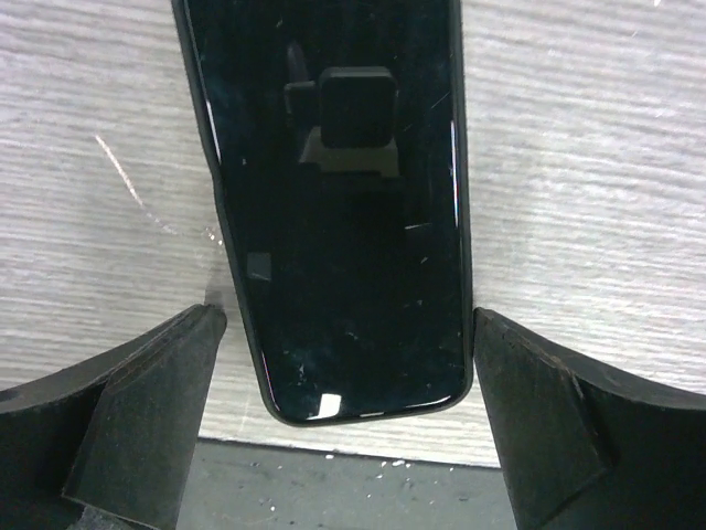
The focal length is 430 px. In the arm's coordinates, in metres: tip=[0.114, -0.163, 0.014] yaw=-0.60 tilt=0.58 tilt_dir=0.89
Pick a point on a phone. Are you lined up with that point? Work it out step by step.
Phone: at (329, 99)
Going straight down, the gripper lands at: (344, 320)
Error right in the image ~ -0.005 m
Error up in the image ~ 0.071 m
Image right, in the arm's axes = (cos(yaw), sin(yaw)) = (cos(-0.60), sin(-0.60)) = (0.825, -0.565)
Image up, in the arm's axes = (-sin(yaw), cos(yaw)) = (0.565, 0.825)
Move = error right * image right + error up * image up = -0.005 * (0.825, -0.565) + 0.071 * (0.565, 0.825) = (0.036, 0.061) m
Target = tip + move = (0.114, -0.163) + (0.036, 0.061) = (0.150, -0.102) m
Length of the move = sqrt(0.036**2 + 0.061**2) = 0.071 m
Lined up (within 0.02 m)? 0.071 >= 0.02, so no
